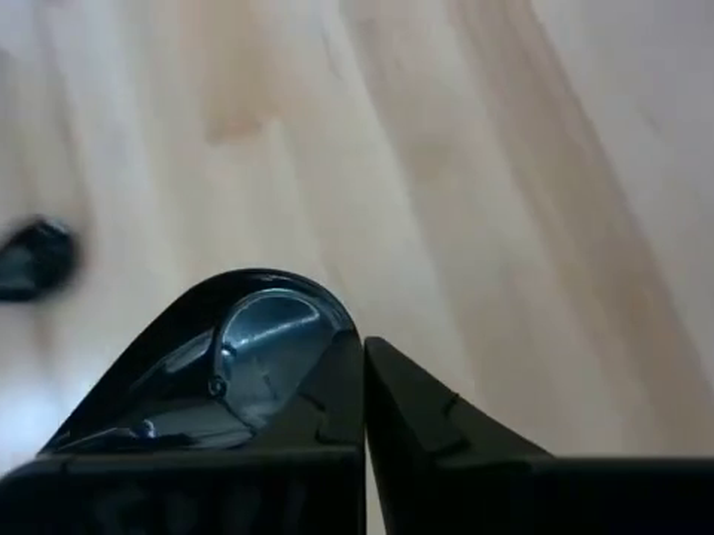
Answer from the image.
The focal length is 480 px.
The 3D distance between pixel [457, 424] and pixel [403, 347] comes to 15 cm.
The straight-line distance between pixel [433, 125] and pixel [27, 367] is 28 cm.
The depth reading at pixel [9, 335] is 29 cm.
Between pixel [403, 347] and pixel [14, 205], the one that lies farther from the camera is pixel [14, 205].
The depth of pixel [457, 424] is 7 cm.
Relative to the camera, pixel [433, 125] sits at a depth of 22 cm.
